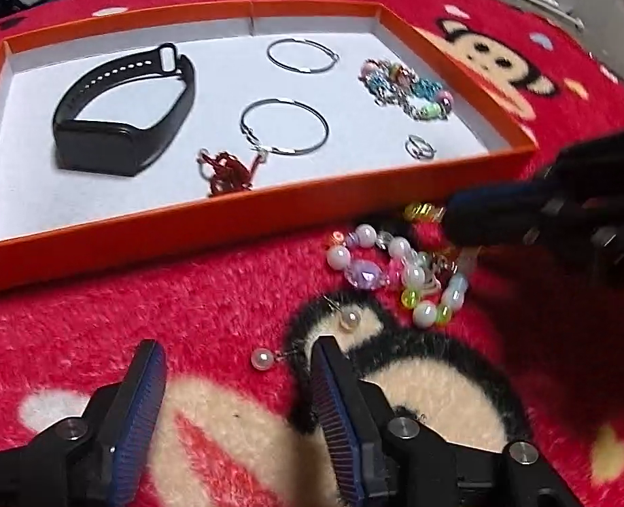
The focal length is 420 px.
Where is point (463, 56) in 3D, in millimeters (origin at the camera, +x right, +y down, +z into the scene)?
(147, -178, 338)

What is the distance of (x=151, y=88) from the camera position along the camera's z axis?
0.229 metres

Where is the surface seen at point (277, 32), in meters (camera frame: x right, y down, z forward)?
(-0.021, -0.172, 0.294)

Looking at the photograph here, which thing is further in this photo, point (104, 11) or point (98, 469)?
point (104, 11)

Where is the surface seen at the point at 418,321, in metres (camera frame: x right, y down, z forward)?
(0.044, 0.027, 0.165)

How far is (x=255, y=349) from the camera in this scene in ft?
0.486

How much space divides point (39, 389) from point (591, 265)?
0.198 meters

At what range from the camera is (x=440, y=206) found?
215 millimetres

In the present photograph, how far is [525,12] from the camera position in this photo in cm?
45.8

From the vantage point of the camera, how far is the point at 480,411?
149mm

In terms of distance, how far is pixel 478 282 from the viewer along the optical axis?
7.32 inches

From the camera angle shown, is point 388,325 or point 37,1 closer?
point 388,325

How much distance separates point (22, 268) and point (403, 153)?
20.2cm

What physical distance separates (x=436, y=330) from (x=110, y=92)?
0.736 ft

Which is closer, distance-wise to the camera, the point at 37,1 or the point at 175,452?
the point at 175,452

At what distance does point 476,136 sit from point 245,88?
15.5cm

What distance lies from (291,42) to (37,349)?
0.884ft

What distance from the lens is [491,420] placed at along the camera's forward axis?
14.7cm

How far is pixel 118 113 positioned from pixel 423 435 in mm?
222

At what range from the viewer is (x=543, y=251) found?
0.207m

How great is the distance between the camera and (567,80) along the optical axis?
0.356 meters

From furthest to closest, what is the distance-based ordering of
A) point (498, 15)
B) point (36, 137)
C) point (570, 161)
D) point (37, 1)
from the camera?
point (37, 1), point (498, 15), point (36, 137), point (570, 161)

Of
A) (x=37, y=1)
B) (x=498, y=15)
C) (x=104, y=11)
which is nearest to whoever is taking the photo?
(x=104, y=11)
